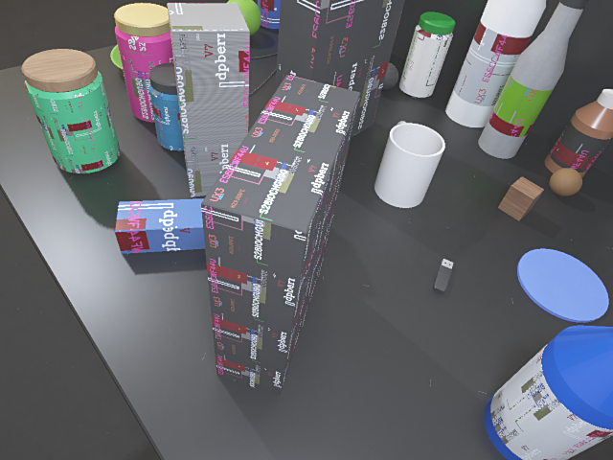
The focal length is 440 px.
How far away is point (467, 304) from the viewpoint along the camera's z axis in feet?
1.556

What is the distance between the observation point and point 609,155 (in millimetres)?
812

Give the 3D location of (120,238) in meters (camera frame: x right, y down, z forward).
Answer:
(-0.192, 0.008, 0.450)

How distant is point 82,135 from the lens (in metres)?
0.501

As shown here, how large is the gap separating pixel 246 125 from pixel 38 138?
0.307 meters

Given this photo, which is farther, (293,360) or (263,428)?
(293,360)

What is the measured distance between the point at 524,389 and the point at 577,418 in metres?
0.042

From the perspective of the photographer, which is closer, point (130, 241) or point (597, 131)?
point (130, 241)

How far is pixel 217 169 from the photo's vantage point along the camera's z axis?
0.516 metres

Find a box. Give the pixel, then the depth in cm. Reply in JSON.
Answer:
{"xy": [274, 228], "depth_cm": 23.1}

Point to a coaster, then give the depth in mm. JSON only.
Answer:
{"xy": [562, 286], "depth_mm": 502}

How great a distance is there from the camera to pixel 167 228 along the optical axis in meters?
0.452

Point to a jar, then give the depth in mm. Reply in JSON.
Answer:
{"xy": [142, 51], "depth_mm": 547}

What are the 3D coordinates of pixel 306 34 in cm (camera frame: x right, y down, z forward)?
(-0.1, -21.6, 48.0)

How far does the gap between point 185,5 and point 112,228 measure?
0.816 ft

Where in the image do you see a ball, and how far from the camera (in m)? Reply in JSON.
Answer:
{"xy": [565, 182], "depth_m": 0.595}

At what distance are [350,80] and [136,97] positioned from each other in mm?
292

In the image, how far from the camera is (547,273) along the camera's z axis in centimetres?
51.2

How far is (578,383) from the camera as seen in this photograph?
28.6cm

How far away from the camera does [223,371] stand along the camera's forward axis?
37.9cm
